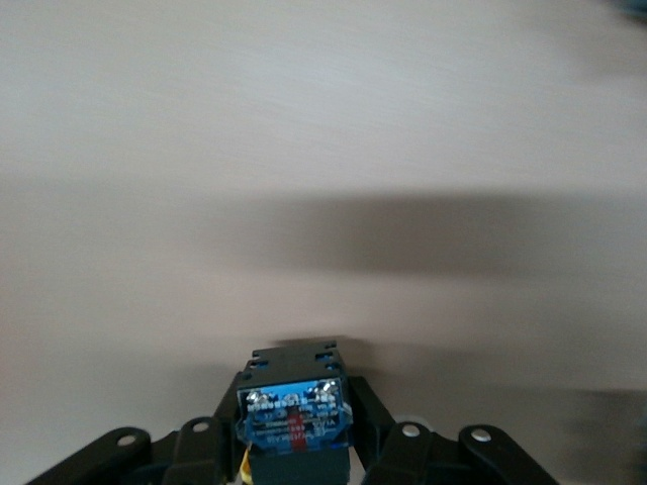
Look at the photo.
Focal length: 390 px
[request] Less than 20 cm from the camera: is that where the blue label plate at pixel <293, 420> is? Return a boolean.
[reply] True
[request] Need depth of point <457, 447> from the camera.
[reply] Close to 10.6 cm.
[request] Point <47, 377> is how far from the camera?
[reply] I'd estimate 19.1 cm.
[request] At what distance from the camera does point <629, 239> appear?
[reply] Roughly 14.4 cm.
